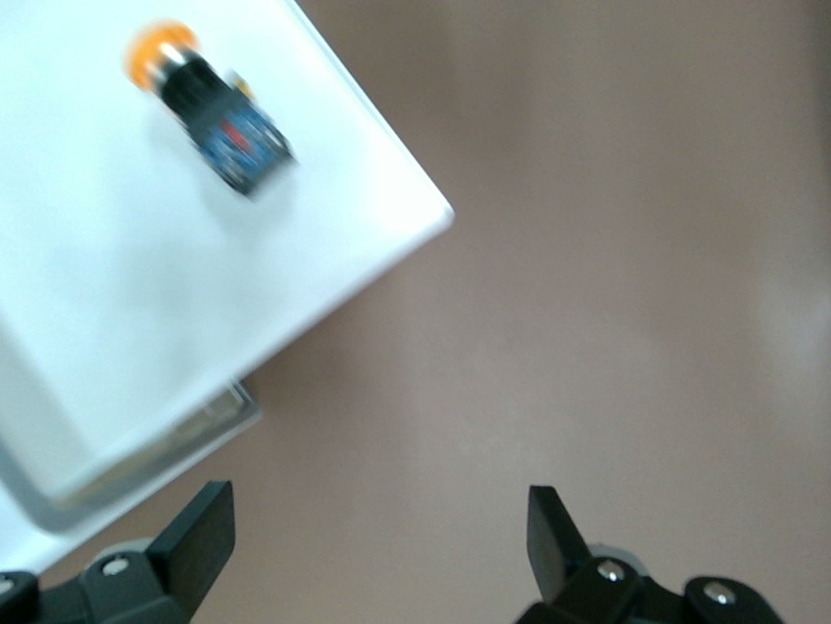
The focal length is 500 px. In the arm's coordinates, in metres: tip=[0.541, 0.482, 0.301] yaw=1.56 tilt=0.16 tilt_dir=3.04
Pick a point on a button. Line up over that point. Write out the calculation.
Button: at (209, 109)
Going straight down, the gripper lands at: (399, 393)
Error right in the image ~ -0.082 m
Error up in the image ~ 0.159 m
Image right, in the arm's axes = (cos(yaw), sin(yaw)) = (cos(1.56), sin(1.56)) = (0.011, 1.000)
Image up, in the arm's axes = (-sin(yaw), cos(yaw)) = (-1.000, 0.011)
Move = error right * image right + error up * image up = -0.082 * (0.011, 1.000) + 0.159 * (-1.000, 0.011) = (-0.160, -0.080) m
New position = tip + move = (0.541, 0.482) + (-0.160, -0.080) = (0.381, 0.402) m
Length of the move = sqrt((-0.160)**2 + (-0.080)**2) = 0.179 m
Lined up before moving (within 0.02 m)? 0.179 >= 0.02, so no
